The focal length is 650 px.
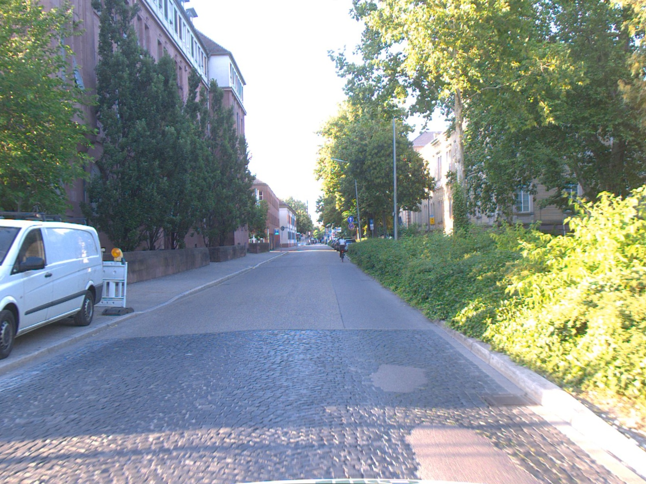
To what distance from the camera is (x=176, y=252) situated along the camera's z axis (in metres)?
36.2

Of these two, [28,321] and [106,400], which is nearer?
[106,400]

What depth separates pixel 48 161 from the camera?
596 inches

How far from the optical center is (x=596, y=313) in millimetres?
7133

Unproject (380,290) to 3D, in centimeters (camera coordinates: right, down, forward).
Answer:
(191, 154, 2168)

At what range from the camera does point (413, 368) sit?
8.37m

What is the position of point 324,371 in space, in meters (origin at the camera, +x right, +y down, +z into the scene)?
(0.02, 1.57, 8.31)

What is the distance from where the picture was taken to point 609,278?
8685 millimetres

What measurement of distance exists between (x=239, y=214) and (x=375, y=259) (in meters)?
27.2

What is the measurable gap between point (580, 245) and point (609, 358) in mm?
3856

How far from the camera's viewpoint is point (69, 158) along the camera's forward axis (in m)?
13.5

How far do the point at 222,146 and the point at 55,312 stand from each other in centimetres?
3901

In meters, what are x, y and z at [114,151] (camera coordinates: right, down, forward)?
(-8.01, -3.31, 25.16)

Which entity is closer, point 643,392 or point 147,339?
point 643,392

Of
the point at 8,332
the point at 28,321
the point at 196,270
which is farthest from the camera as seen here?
the point at 196,270

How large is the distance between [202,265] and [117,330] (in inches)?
964

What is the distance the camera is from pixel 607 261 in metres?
8.74

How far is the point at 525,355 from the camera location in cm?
761

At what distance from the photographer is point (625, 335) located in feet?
20.6

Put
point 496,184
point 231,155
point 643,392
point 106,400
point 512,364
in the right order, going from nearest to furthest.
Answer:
point 643,392, point 106,400, point 512,364, point 496,184, point 231,155

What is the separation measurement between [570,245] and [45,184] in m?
10.3

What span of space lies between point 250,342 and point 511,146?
120ft

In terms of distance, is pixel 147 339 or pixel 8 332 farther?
pixel 147 339
